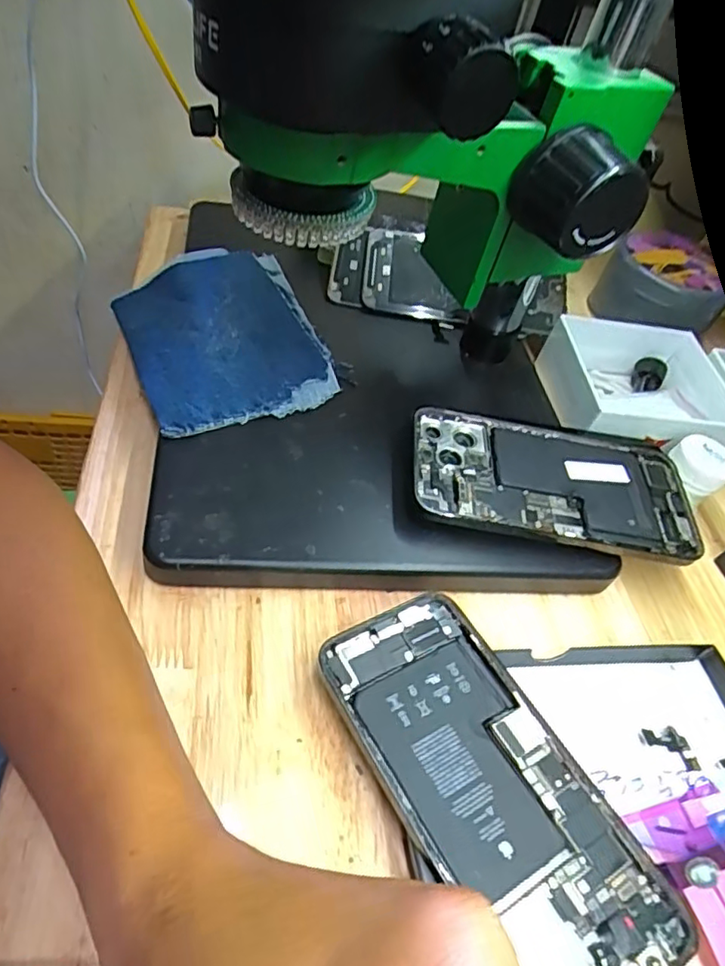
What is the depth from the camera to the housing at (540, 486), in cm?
33.7
